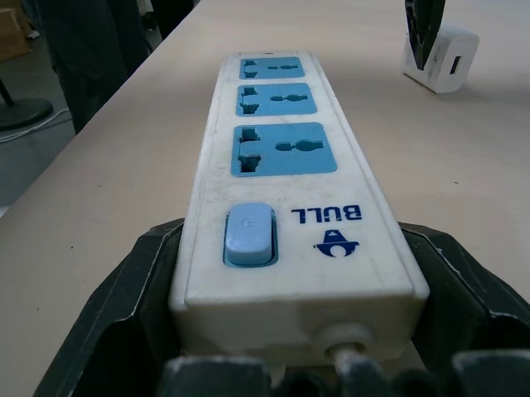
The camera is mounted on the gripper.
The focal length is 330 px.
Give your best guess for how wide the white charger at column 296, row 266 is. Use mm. around 51 mm
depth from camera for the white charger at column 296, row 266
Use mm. around 68 mm
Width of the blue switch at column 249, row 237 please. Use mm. around 10 mm
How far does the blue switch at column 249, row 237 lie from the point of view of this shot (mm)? around 69 mm
